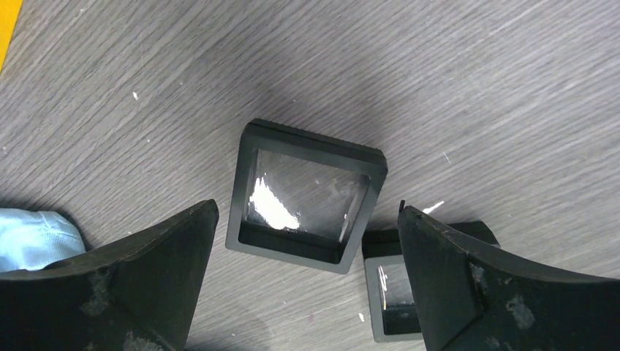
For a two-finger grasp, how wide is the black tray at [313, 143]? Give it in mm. 70 millimeters, roughly.
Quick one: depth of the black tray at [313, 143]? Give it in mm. 148 millimeters, roughly.
